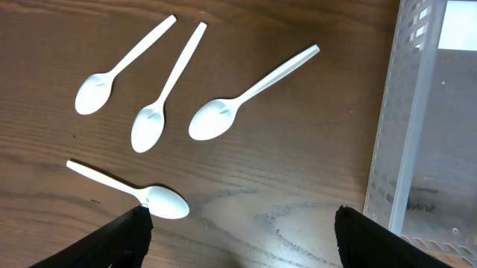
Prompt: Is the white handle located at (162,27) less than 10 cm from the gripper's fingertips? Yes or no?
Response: No.

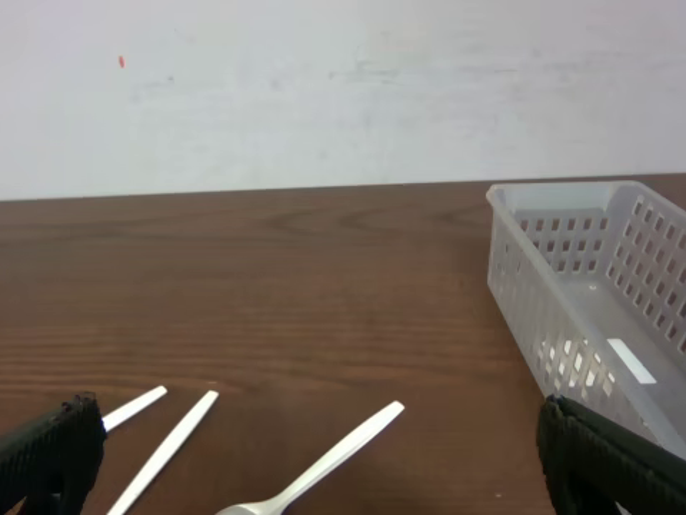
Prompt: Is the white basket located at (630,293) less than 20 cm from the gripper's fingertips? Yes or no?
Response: No.

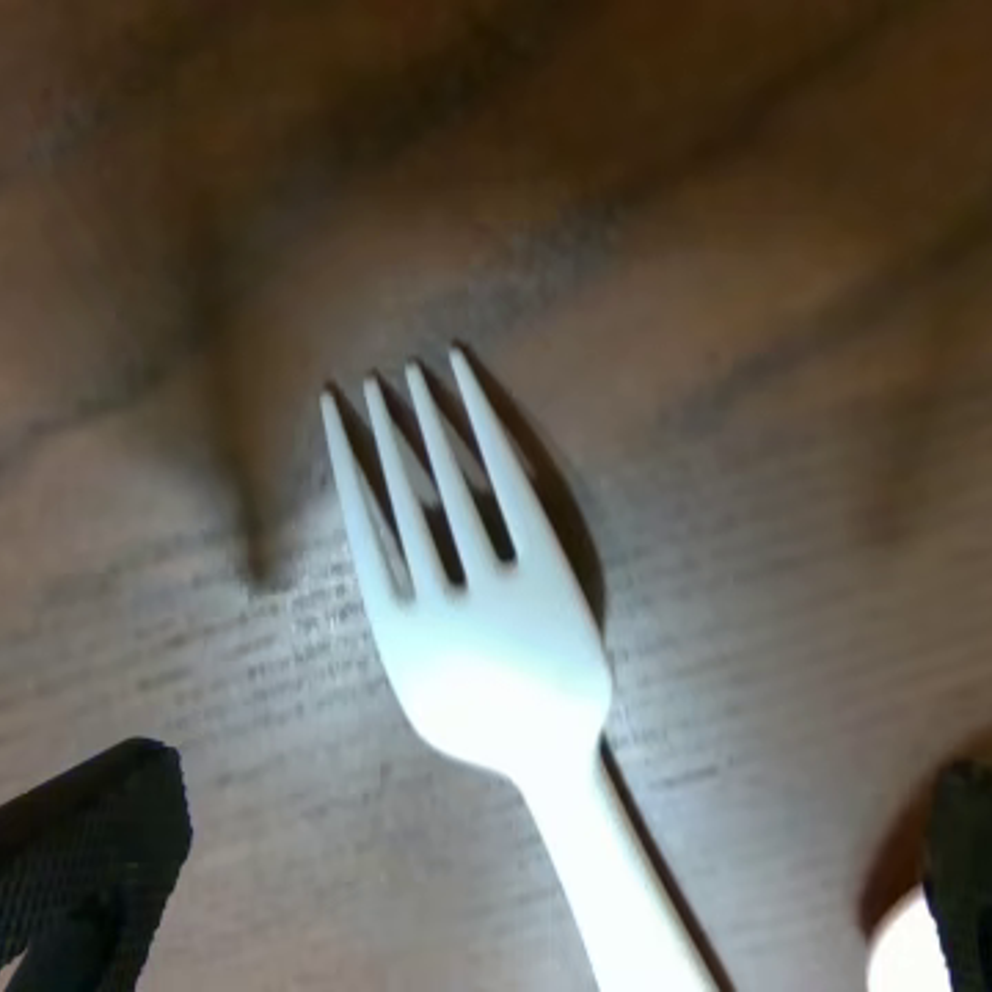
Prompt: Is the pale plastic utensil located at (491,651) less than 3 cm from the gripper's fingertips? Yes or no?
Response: Yes.

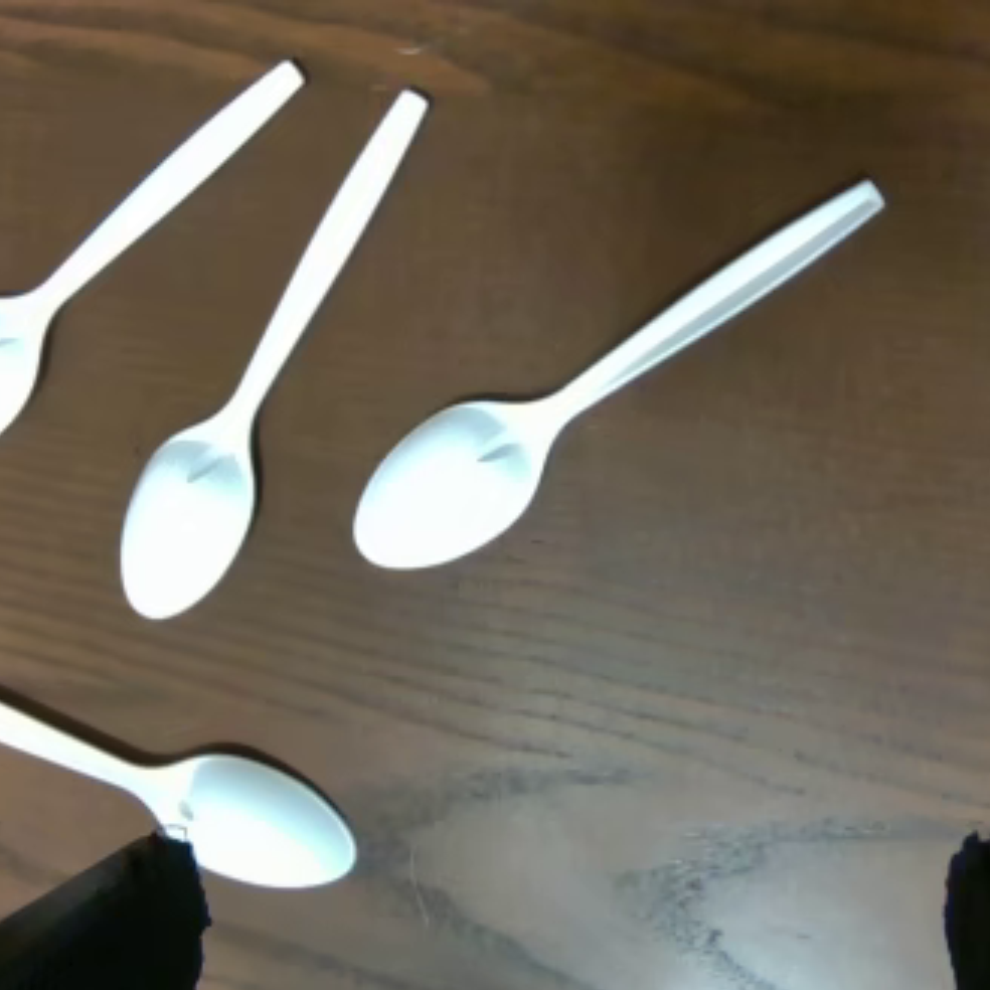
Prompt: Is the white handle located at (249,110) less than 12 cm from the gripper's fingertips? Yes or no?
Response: No.

